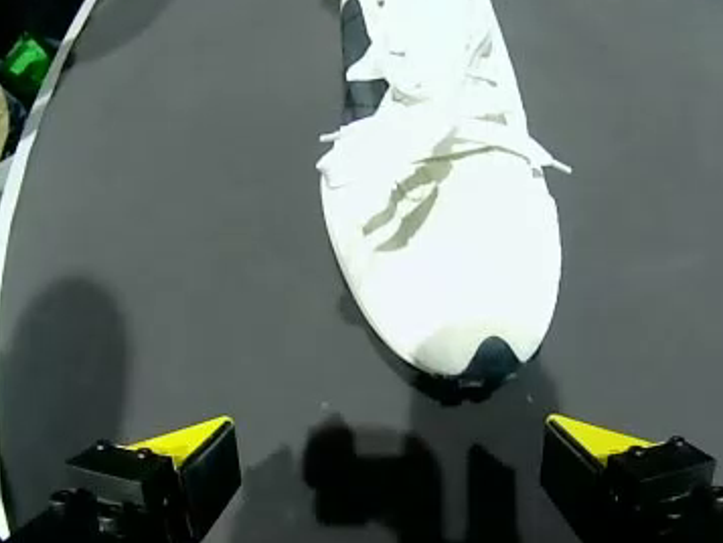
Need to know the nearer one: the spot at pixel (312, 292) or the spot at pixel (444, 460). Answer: the spot at pixel (444, 460)
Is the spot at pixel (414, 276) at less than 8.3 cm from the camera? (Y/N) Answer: N
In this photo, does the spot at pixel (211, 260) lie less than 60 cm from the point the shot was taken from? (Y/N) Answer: Y
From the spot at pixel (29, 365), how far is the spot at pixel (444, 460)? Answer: around 27.7 cm
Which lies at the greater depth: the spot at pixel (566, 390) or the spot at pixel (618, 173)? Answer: the spot at pixel (618, 173)
